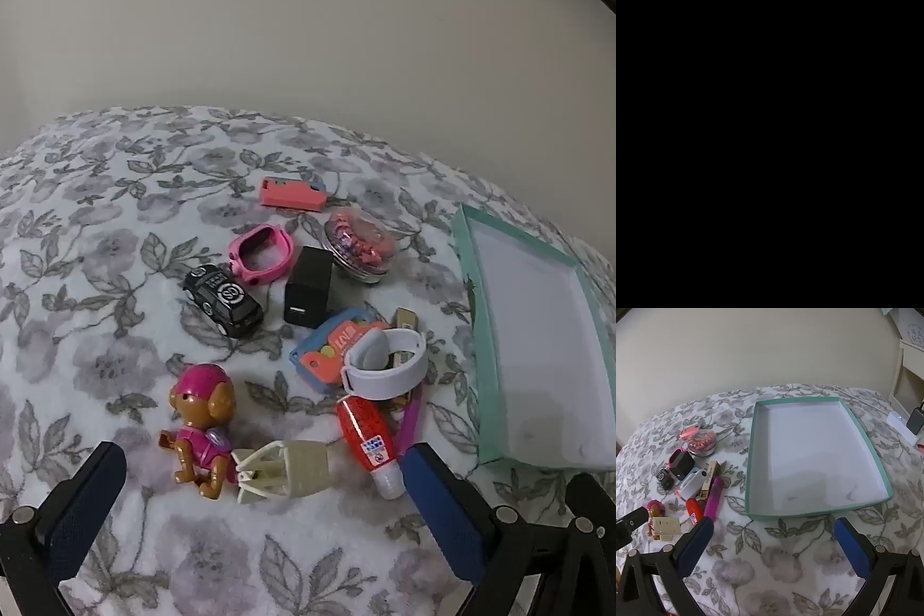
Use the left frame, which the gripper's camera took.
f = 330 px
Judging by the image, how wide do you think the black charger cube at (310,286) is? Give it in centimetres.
3 centimetres

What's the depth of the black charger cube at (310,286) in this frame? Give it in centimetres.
22 centimetres

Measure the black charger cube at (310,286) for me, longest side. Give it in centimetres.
6 centimetres

